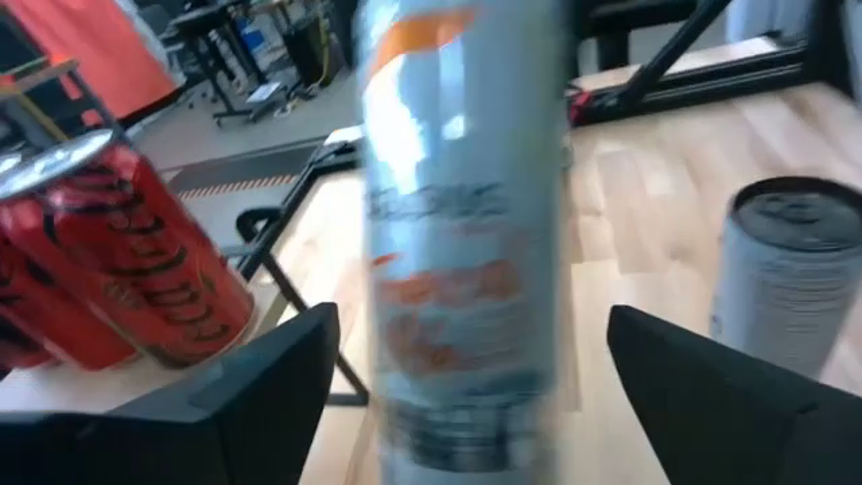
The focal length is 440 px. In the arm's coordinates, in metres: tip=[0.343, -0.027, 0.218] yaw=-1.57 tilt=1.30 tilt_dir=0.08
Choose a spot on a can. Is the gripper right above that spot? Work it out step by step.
Can: pixel (458, 243)
Spot straight below the gripper: (475, 322)
Offset right in the image ≈ 0.002 m
Offset up in the image ≈ 0.003 m
Image right, in the arm's axes = (cos(yaw), sin(yaw)) = (cos(-1.57), sin(-1.57)) = (0.001, -1.000)
Image up, in the arm's axes = (-sin(yaw), cos(yaw)) = (1.000, 0.001)
Move = offset right * image right + offset up * image up = 0.002 * (0.001, -1.000) + 0.003 * (1.000, 0.001) = (0.003, -0.002) m
Goal = tip + move = (0.343, -0.027) + (0.003, -0.002) = (0.346, -0.029) m
Length of the move = sqrt(0.003^2 + (-0.002)^2) = 0.004 m
Lined up (within 0.02 m)? 0.004 < 0.02, so yes
